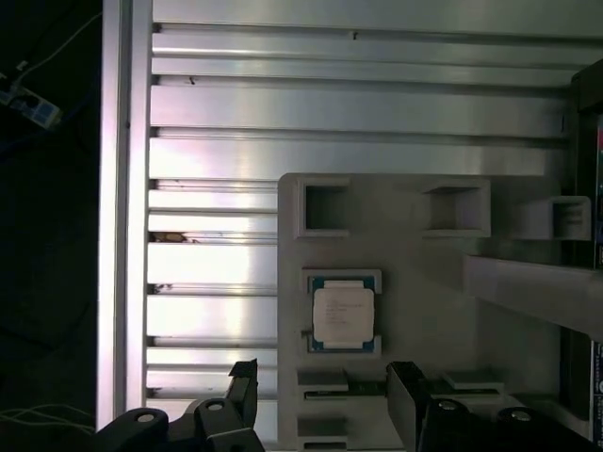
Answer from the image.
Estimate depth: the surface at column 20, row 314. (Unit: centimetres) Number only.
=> 108.3
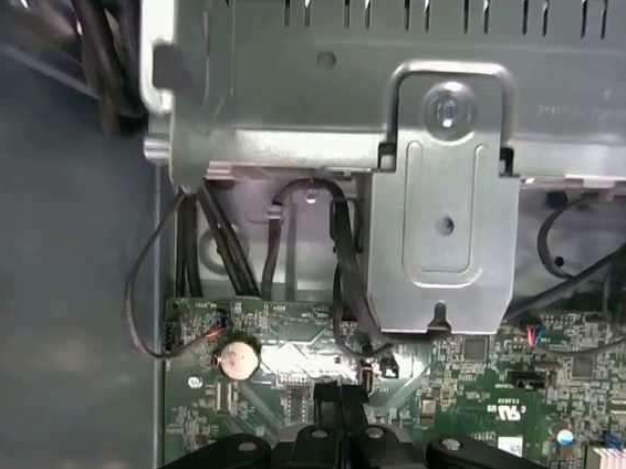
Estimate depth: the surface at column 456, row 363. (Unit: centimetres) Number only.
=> 23.1
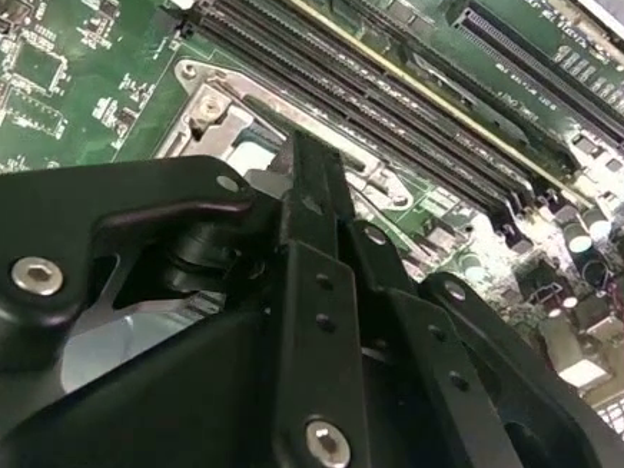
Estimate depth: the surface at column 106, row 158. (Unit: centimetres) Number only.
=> 21.5
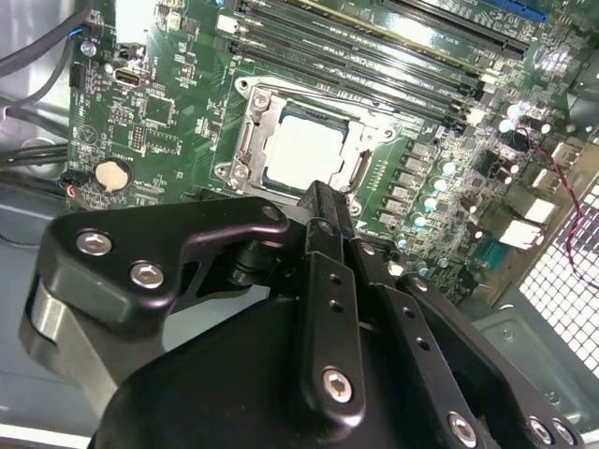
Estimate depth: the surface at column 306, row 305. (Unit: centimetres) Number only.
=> 8.1
